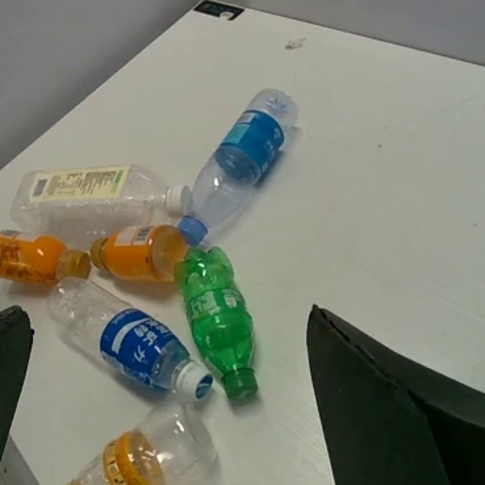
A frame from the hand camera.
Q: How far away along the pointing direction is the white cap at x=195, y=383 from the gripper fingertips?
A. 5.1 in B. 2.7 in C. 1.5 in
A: A
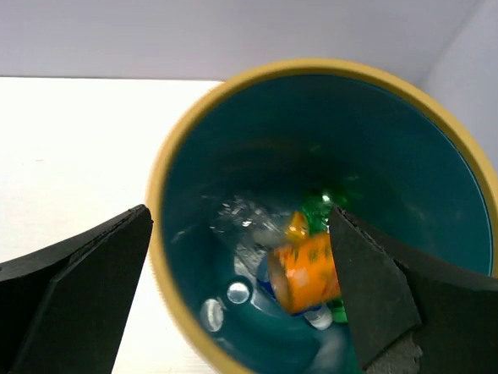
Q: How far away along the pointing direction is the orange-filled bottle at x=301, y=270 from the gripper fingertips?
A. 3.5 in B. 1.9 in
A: B
